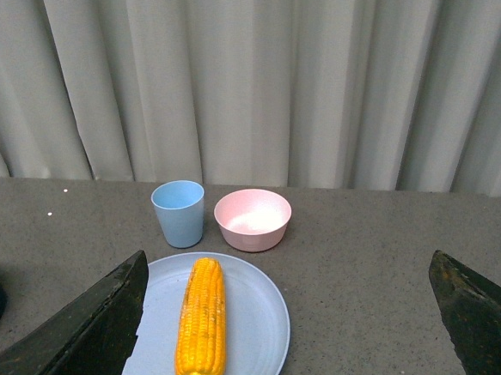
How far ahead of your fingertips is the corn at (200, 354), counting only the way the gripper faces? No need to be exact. 122 mm
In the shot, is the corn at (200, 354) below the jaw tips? yes
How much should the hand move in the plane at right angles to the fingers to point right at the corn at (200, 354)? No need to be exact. left 59 mm, then down 235 mm
